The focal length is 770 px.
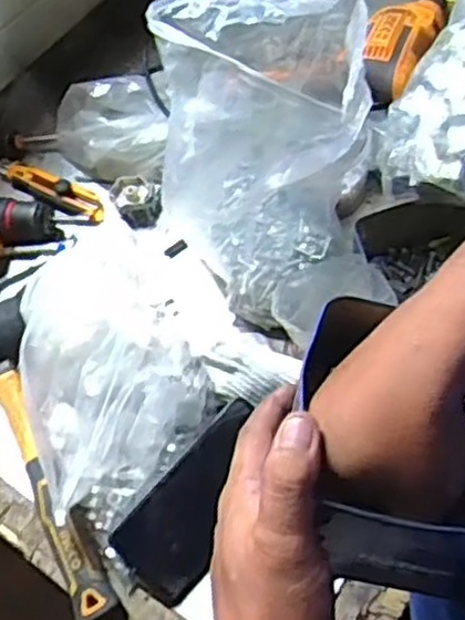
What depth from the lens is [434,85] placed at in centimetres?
72.9

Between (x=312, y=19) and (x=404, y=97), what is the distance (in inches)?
5.63

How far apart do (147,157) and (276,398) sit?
52.4cm

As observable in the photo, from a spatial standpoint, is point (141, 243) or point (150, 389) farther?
point (141, 243)

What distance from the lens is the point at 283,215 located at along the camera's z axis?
81.9 centimetres

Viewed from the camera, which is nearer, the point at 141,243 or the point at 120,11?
the point at 141,243

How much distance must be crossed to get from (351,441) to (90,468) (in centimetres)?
41.7

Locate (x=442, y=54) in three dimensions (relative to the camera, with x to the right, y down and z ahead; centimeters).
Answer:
(20.6, -25.0, 73.1)

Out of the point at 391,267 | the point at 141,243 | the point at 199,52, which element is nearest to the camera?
the point at 199,52

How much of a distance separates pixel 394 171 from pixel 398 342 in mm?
423

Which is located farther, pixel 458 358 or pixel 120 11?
pixel 120 11

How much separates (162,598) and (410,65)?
0.569 m

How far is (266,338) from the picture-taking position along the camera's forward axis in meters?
0.774

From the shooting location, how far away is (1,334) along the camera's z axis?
30.40 inches

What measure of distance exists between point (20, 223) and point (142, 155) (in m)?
0.154

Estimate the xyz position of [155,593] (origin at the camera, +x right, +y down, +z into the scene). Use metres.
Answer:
(-0.064, 0.237, 0.680)

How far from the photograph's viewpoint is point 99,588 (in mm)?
670

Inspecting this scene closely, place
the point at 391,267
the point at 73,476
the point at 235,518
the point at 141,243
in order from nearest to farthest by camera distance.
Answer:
the point at 235,518
the point at 73,476
the point at 391,267
the point at 141,243

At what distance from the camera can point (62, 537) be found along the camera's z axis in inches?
27.03

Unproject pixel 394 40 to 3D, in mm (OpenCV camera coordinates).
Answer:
(179, -298, 826)

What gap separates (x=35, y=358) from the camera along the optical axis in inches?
27.13

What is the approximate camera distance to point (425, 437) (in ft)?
1.076

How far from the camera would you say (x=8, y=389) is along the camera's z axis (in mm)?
766
